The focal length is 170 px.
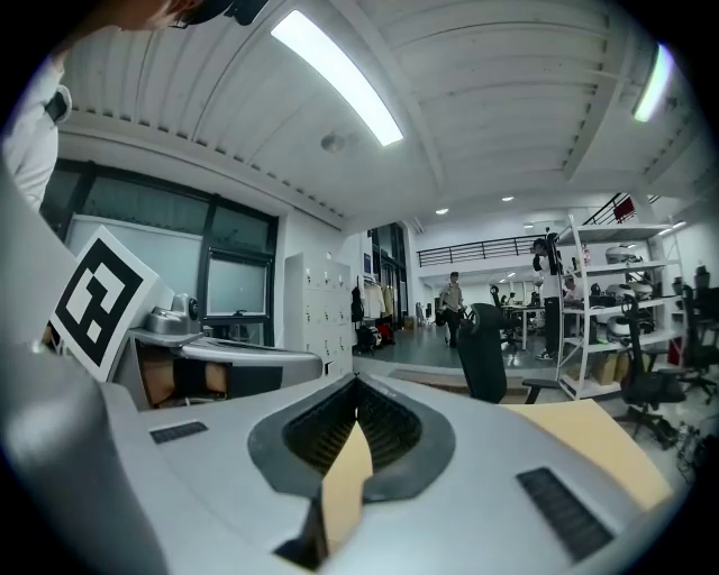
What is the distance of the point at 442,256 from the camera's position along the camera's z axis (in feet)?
17.287

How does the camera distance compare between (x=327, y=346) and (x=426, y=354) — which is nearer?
(x=327, y=346)

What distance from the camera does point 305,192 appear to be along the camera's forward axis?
7.274ft

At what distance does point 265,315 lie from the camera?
212.2 cm

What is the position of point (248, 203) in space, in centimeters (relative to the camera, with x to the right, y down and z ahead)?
(-145.1, -116.7, 189.3)

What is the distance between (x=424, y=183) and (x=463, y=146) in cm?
74.4

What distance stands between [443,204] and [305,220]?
2043 millimetres

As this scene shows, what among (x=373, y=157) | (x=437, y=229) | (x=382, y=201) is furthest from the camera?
(x=437, y=229)

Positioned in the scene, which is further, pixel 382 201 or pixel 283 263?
pixel 382 201

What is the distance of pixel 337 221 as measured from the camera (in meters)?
2.920

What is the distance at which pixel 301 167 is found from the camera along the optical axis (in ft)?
5.696

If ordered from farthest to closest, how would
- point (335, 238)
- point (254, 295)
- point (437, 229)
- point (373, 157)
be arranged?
point (437, 229) > point (335, 238) > point (254, 295) > point (373, 157)

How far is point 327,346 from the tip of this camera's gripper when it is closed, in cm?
206.4

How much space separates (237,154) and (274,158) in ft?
1.413

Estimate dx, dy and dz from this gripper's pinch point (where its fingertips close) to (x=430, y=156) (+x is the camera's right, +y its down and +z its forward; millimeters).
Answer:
(742, -1418, 1275)

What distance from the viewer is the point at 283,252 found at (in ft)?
6.892

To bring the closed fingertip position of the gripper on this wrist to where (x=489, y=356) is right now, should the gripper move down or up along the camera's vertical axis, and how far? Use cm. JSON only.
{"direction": "down", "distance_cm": 30.4}

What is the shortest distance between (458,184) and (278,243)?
2.640 m

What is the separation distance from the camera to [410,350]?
3138 mm

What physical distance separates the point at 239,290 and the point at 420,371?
267.9 centimetres

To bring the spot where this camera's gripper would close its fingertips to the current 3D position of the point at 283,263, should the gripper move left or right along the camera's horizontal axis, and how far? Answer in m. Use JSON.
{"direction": "left", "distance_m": 0.950}

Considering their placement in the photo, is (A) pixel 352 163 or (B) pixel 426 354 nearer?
(A) pixel 352 163

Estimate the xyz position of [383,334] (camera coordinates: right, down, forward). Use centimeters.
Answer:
(54.6, 91.4, 356.3)

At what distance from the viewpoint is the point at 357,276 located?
3176mm

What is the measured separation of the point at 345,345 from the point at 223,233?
2227 mm

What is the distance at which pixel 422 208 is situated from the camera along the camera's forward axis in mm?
2256

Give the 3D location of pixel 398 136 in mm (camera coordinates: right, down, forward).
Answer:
(314, -1217, 1045)
